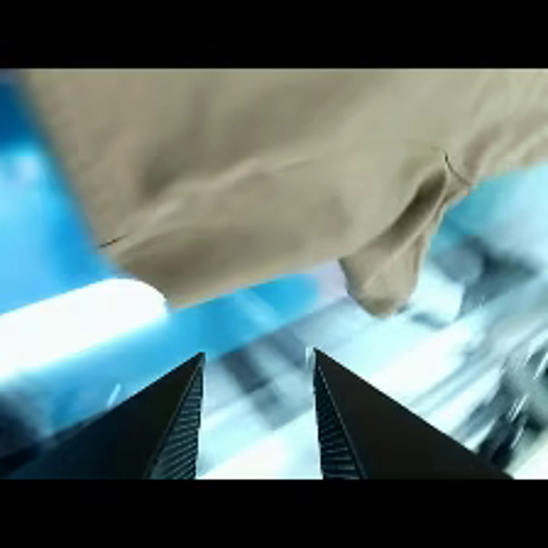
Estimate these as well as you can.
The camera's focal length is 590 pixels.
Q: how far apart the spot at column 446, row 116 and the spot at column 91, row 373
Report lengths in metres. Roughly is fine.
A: 0.26 metres
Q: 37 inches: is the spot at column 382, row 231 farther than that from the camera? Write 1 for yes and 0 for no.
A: 0
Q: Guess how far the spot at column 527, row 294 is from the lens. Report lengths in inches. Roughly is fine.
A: 24 inches
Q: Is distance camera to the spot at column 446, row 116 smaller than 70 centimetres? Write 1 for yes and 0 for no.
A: 1
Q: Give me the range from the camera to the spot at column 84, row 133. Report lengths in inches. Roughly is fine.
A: 9 inches
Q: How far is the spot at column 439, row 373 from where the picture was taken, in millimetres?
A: 584 millimetres
